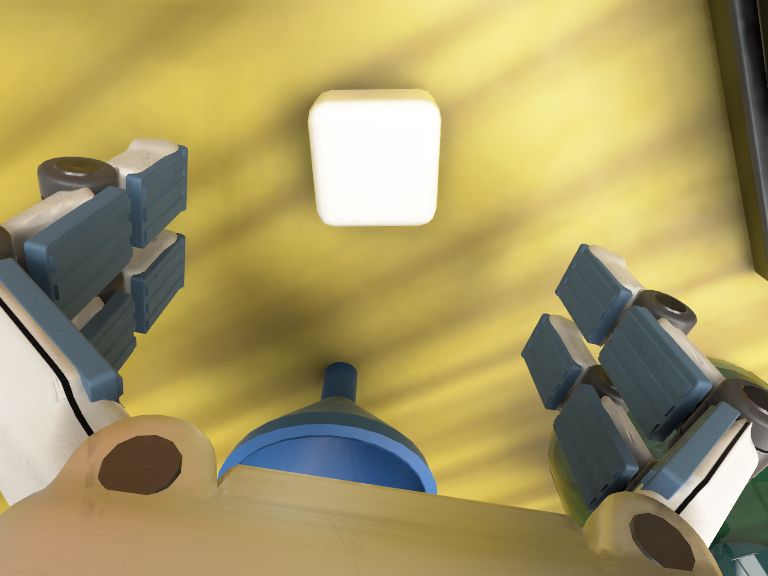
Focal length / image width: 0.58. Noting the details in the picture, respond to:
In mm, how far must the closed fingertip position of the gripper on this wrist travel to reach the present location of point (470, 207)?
50

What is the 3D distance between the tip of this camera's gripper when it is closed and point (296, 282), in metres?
0.057

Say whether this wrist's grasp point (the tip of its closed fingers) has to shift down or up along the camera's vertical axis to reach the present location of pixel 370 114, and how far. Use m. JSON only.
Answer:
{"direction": "up", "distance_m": 0.042}

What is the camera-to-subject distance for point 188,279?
0.630 ft

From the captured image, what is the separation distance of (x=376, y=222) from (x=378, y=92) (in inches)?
1.58

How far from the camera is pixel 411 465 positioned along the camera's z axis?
155mm

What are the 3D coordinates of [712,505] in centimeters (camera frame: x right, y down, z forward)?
(5.1, 3.4, 7.1)

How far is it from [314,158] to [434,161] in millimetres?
37

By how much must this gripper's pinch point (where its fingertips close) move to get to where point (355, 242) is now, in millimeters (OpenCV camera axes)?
(-9, -10, 35)

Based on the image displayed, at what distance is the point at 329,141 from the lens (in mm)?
134

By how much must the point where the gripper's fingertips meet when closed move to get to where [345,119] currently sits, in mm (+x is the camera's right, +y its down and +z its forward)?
(-9, -40, -17)

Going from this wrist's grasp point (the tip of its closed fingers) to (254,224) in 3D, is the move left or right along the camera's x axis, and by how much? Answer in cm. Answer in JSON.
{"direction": "left", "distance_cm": 4.9}

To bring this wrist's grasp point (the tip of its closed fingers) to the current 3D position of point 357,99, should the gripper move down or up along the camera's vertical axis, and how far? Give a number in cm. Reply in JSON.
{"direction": "up", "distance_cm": 4.7}

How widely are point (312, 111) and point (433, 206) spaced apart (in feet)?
0.154

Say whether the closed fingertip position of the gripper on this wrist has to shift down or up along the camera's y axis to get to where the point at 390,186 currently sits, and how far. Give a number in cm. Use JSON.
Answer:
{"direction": "up", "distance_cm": 2.3}

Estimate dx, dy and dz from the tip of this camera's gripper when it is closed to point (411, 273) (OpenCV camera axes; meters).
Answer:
(0.014, 0.002, 0.042)

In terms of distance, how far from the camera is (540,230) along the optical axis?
181 millimetres

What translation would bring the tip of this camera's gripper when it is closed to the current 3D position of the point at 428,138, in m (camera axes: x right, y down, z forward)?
(0.015, -0.036, -0.014)

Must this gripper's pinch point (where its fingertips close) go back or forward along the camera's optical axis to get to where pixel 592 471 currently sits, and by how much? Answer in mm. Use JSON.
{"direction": "back", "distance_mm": 31}

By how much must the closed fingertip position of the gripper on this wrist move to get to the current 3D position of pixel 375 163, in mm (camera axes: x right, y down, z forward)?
(0, -30, -11)
